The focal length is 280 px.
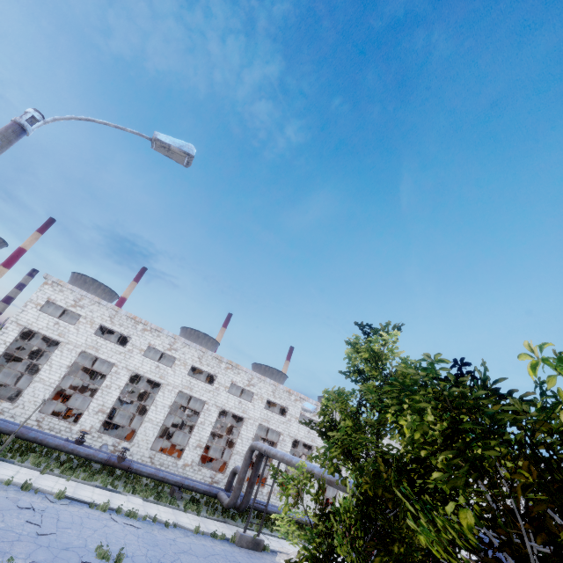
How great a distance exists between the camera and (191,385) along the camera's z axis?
89.8ft

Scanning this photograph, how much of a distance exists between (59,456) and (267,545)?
49.9 feet

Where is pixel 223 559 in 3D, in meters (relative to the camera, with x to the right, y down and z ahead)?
(-2.92, 14.12, 14.27)

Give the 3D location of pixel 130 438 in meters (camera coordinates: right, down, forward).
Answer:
(-13.95, 14.52, 26.03)

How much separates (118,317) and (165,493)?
15.0 meters

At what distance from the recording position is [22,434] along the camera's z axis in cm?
1775

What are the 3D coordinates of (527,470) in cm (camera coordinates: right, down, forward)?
(272, 209, 312)

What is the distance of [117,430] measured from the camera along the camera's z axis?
31375 mm

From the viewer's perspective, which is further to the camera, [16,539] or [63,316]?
[63,316]

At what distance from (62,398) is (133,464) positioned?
2012cm

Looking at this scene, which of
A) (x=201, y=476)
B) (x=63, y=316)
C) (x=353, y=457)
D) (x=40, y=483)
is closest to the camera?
(x=353, y=457)

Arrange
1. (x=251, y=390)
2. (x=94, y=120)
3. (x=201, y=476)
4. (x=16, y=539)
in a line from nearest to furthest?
1. (x=94, y=120)
2. (x=16, y=539)
3. (x=201, y=476)
4. (x=251, y=390)

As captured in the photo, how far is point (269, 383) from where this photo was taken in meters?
31.2

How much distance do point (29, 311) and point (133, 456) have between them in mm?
14786

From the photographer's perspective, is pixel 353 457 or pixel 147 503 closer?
pixel 353 457

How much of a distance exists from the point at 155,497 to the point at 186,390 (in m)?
9.13

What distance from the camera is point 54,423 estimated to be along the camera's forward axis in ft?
71.8

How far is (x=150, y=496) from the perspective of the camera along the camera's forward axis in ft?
62.7

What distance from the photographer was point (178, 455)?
27.6m

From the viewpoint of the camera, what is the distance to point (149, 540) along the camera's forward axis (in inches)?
524

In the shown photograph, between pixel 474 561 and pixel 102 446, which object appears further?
pixel 102 446

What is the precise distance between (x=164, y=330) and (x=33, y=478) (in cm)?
1388

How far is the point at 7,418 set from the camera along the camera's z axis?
20.8 m
